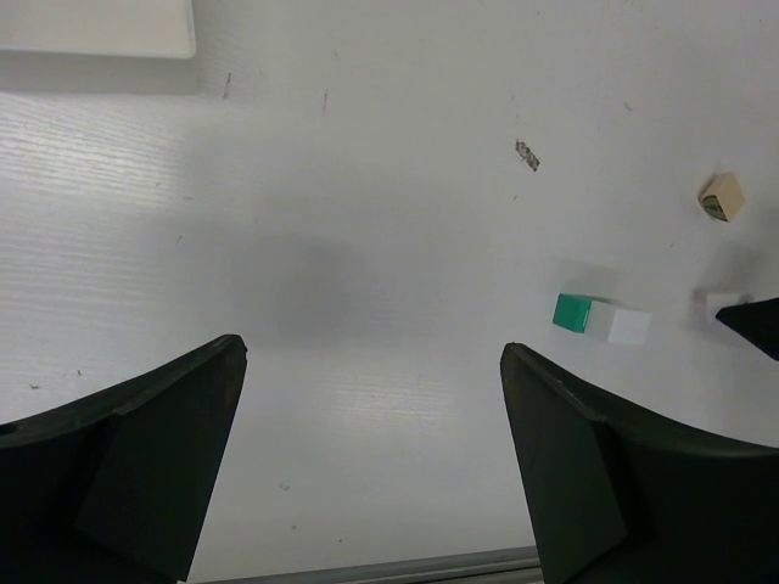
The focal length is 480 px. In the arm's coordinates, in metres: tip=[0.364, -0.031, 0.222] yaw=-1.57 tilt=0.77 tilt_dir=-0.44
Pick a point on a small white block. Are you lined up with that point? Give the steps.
Small white block: pixel (612, 323)
Where the gripper would land if lowered vertically: (269, 265)
Offset right in the image ≈ 0.271 m
Offset up in the image ≈ -0.053 m
Image right, in the arm's axes = (cos(yaw), sin(yaw)) = (cos(-1.57), sin(-1.57)) = (0.001, -1.000)
Image up, in the arm's axes = (-sin(yaw), cos(yaw)) = (1.000, 0.001)
Move = offset right × image right + offset up × image up = 0.271 × (0.001, -1.000) + (-0.053) × (1.000, 0.001) = (-0.053, -0.271) m
New position = tip + move = (0.364, -0.031) + (-0.053, -0.271) = (0.311, -0.302) m
Length of the move = √((-0.053)² + (-0.271)²) = 0.276 m
Lined up (within 0.02 m)? 0.276 ≥ 0.02, so no
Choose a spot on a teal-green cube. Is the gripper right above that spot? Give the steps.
Teal-green cube: pixel (572, 310)
Where the gripper would land if lowered vertically: (269, 265)
Offset right in the image ≈ 0.263 m
Offset up in the image ≈ -0.050 m
Image right, in the arm's axes = (cos(yaw), sin(yaw)) = (cos(-1.57), sin(-1.57)) = (0.001, -1.000)
Image up, in the arm's axes = (-sin(yaw), cos(yaw)) = (1.000, 0.001)
Move = offset right × image right + offset up × image up = 0.263 × (0.001, -1.000) + (-0.050) × (1.000, 0.001) = (-0.050, -0.263) m
New position = tip + move = (0.364, -0.031) + (-0.050, -0.263) = (0.314, -0.294) m
Length of the move = √((-0.050)² + (-0.263)²) = 0.268 m
Lined up (within 0.02 m)? 0.268 ≥ 0.02, so no
